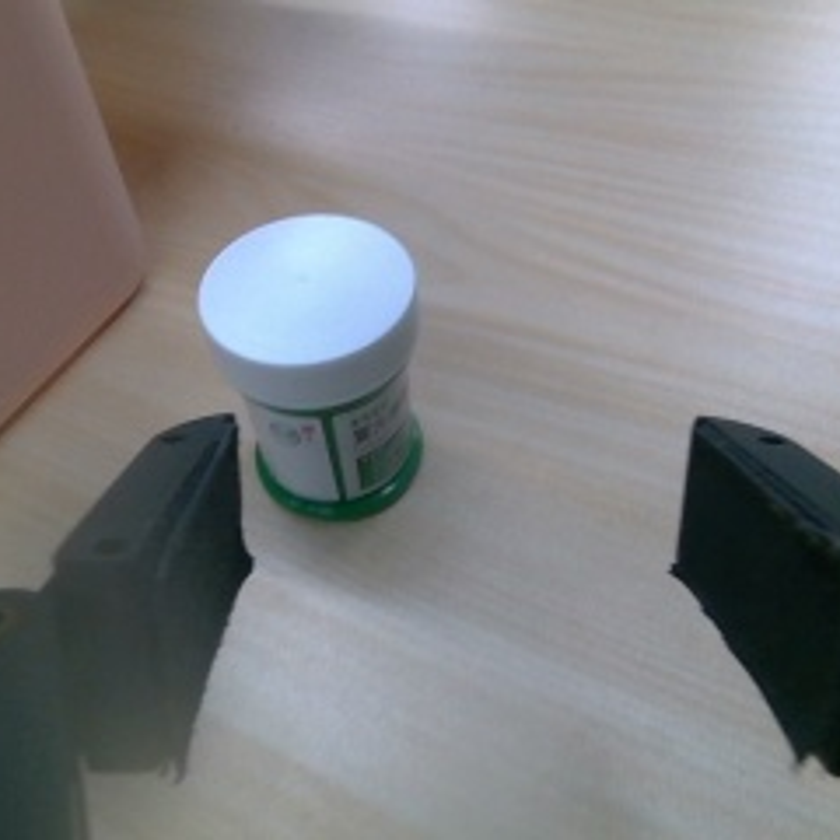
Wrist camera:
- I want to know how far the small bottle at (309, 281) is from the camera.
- The camera is 13.7 centimetres from the small bottle at (309, 281).
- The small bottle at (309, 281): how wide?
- That'd be about 3.1 centimetres.
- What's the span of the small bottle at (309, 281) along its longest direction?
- Probably 6.3 centimetres.
